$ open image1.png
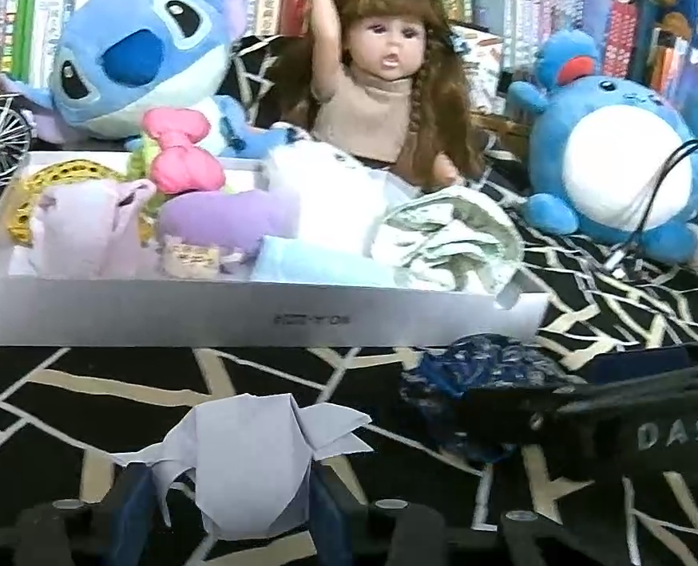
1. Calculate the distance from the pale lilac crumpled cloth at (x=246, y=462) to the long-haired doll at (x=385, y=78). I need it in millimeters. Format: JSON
{"answer_mm": 431}
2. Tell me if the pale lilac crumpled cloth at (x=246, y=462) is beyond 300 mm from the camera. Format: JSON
{"answer": false}
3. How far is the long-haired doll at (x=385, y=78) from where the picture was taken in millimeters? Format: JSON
{"answer_mm": 499}
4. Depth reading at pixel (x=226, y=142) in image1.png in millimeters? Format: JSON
{"answer_mm": 454}
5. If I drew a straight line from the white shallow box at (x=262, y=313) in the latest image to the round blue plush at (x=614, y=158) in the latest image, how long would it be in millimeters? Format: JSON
{"answer_mm": 440}
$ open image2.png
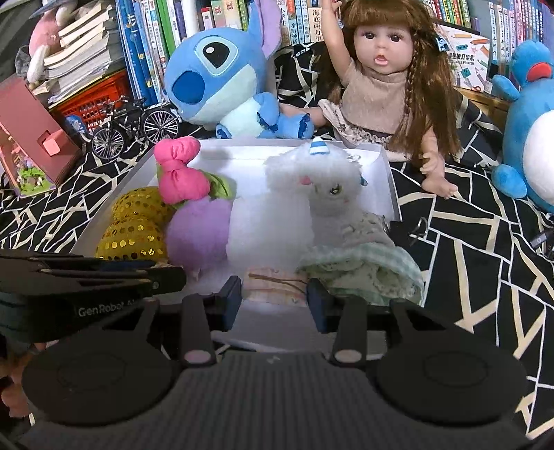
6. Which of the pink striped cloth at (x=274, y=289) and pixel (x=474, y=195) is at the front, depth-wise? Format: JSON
{"answer": "pink striped cloth at (x=274, y=289)"}
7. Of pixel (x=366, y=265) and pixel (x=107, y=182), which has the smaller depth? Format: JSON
{"answer": "pixel (x=366, y=265)"}
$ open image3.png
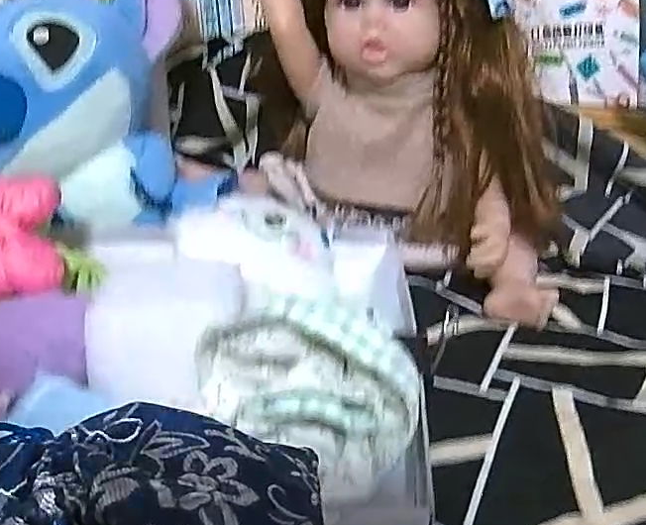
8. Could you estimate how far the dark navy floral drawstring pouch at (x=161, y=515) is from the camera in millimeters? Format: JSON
{"answer_mm": 116}
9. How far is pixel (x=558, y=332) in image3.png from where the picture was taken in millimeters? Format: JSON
{"answer_mm": 373}
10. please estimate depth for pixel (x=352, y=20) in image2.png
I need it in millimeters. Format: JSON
{"answer_mm": 194}
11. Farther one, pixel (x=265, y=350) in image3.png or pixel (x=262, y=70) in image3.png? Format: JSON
{"answer": "pixel (x=262, y=70) in image3.png"}
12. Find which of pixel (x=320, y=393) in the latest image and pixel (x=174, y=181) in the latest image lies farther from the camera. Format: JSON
{"answer": "pixel (x=174, y=181) in the latest image"}
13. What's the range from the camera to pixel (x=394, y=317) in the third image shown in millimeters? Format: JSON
{"answer_mm": 333}
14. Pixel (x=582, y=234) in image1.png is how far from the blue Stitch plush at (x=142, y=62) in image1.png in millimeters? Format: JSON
{"answer_mm": 459}
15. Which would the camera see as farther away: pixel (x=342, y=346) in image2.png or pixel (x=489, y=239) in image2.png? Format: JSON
{"answer": "pixel (x=489, y=239) in image2.png"}
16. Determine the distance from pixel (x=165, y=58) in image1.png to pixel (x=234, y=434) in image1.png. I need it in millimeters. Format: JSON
{"answer_mm": 344}
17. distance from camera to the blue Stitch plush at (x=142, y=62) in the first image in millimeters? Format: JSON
{"answer_mm": 388}
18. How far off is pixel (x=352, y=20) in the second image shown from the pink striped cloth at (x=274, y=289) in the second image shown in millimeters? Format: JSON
{"answer_mm": 261}
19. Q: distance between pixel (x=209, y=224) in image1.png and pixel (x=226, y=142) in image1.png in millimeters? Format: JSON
{"answer_mm": 147}
